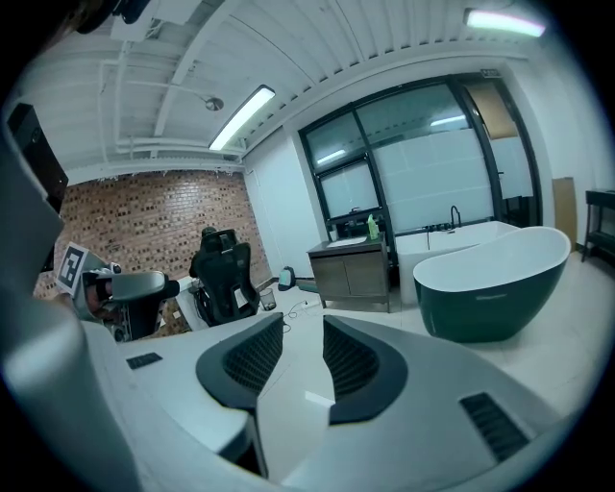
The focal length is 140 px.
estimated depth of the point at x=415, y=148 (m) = 1.42
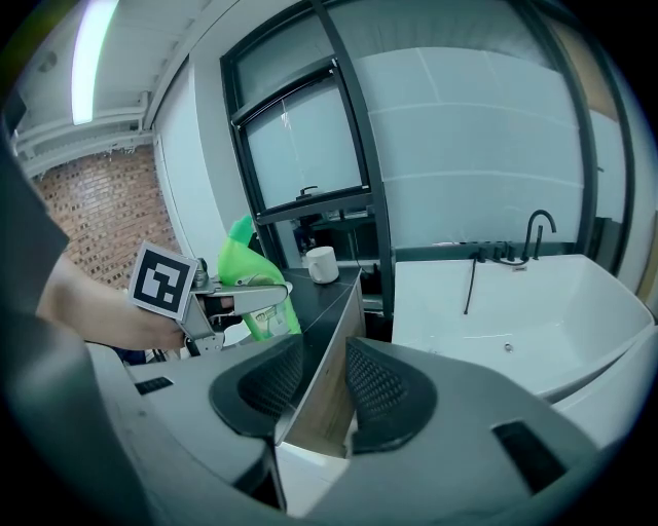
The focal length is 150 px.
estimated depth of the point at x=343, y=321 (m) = 0.32
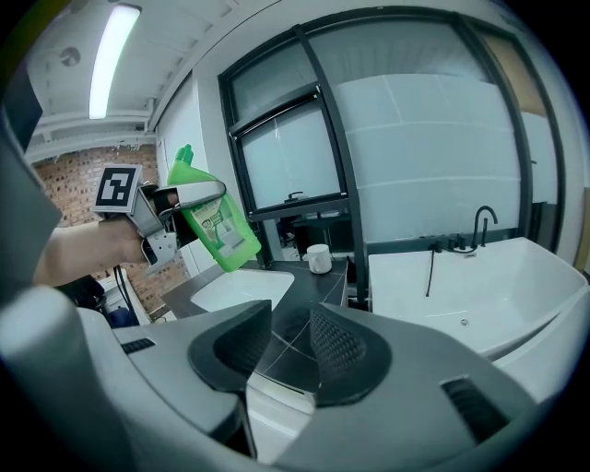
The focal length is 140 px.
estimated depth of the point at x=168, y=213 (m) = 0.15
